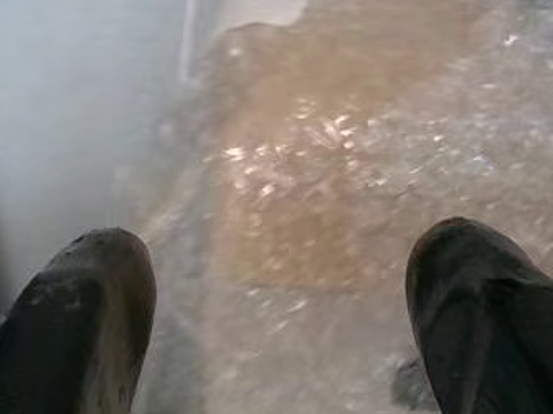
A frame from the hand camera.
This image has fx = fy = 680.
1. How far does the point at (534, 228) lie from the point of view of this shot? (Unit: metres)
0.173 metres
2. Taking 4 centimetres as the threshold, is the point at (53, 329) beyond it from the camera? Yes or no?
yes
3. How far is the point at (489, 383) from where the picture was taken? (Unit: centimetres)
7.5 centimetres
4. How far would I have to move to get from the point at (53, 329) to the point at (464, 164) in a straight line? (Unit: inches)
5.1 inches
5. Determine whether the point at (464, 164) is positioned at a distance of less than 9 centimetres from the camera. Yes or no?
no
